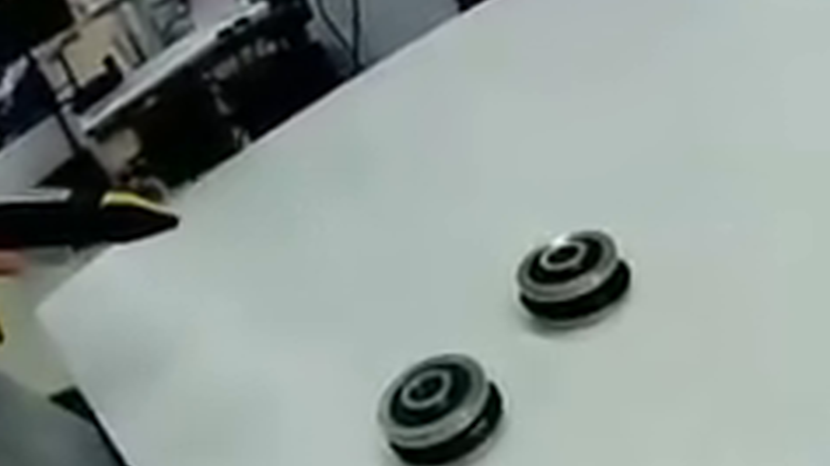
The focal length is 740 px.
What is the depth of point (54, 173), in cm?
370.6
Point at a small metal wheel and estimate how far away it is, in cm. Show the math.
Position in the image: (439, 408)
Edges: (393, 448), (484, 375)
Size in pixels = sqrt((484 - 393)^2 + (448 - 375)^2) = 117 px
Real size: about 4.0 cm
Distance from the camera = focal length * real size / size in pixels = 740 * 4.0 / 117 = 25.3 cm
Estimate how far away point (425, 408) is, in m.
0.248
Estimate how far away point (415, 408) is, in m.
0.251
